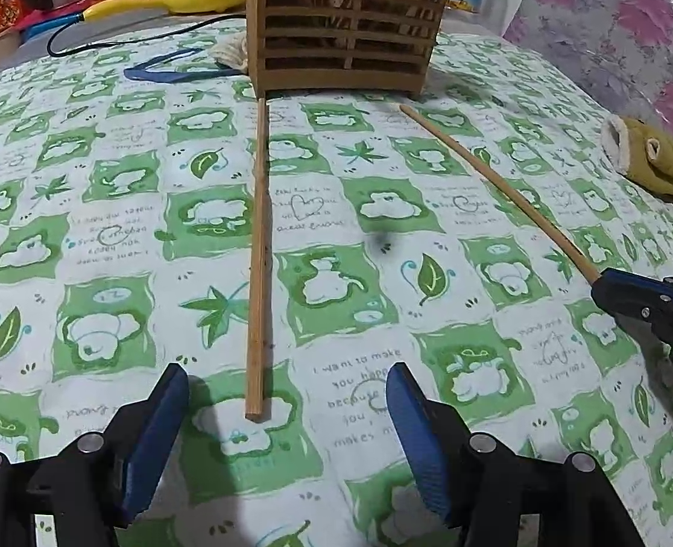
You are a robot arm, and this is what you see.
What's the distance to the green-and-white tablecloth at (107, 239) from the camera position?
around 14.6 cm

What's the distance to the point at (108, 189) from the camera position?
around 16.6 cm

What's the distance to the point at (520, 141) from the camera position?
around 27.1 cm

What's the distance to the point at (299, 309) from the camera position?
around 14.3 cm

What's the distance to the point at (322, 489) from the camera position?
around 10.2 cm

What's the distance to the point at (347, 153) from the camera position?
around 21.6 cm

